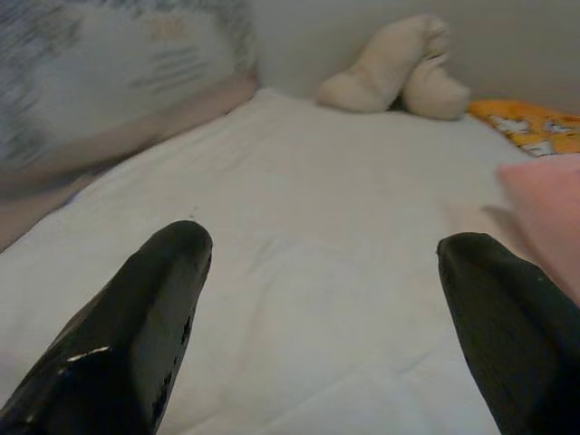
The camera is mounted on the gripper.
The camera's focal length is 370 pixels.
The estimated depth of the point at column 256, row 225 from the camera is 48.1 cm.
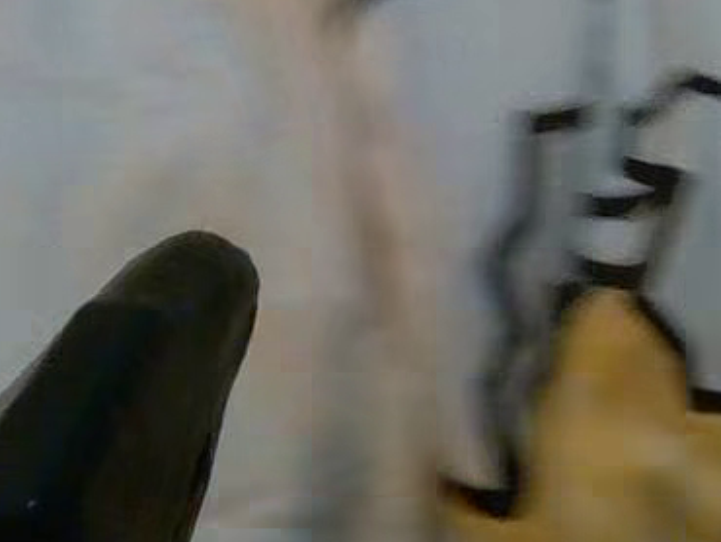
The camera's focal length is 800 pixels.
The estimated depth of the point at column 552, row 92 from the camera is 20.0 cm.
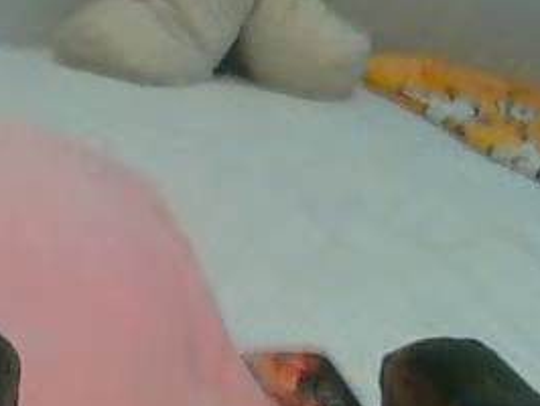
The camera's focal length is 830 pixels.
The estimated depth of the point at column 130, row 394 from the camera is 25.8 cm.
